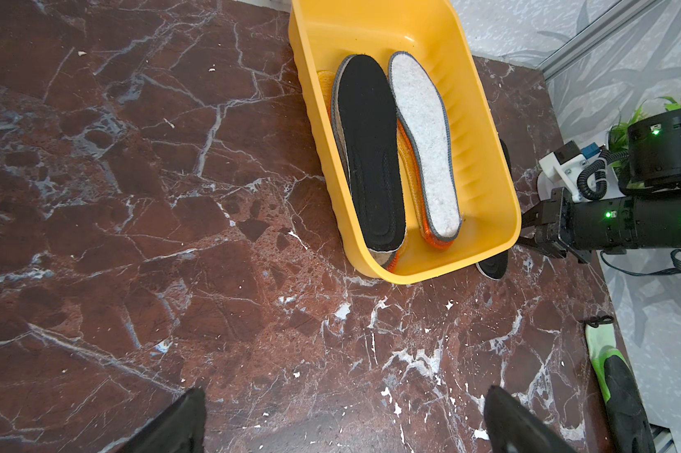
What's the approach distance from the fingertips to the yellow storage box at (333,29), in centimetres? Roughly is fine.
40 centimetres
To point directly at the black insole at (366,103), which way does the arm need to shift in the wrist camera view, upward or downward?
up
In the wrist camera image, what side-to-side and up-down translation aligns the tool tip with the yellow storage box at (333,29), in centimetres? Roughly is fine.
left: 2 centimetres; up: 16 centimetres
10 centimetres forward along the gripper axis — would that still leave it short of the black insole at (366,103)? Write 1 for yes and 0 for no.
1
